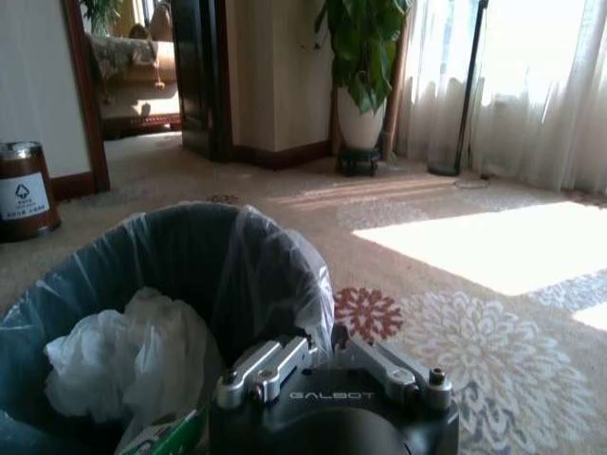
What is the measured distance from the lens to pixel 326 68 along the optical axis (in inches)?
92.08

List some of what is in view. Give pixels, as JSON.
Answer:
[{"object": "bin", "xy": [190, 257]}, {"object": "crumpled white plastic bag", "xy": [133, 352]}]

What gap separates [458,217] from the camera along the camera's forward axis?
1.451 m

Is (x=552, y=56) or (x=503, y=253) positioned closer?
(x=503, y=253)

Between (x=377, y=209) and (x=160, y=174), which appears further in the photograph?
(x=160, y=174)

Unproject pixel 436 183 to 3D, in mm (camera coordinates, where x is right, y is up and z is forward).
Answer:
(809, 233, 1906)

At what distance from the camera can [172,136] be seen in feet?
10.349

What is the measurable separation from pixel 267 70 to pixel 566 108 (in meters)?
1.767

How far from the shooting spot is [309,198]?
65.28 inches

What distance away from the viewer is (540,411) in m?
0.608

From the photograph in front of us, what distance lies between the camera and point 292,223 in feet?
4.553

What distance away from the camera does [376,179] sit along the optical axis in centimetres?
195.5

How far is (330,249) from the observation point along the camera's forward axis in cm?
117.4

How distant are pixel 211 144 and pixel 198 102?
0.296 m

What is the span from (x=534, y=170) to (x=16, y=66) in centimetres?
276.0

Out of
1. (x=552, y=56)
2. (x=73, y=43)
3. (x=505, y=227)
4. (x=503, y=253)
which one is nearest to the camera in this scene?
(x=503, y=253)

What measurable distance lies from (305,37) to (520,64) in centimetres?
135.3

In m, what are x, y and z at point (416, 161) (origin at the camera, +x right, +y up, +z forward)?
(0.858, 0.419, 2.387)
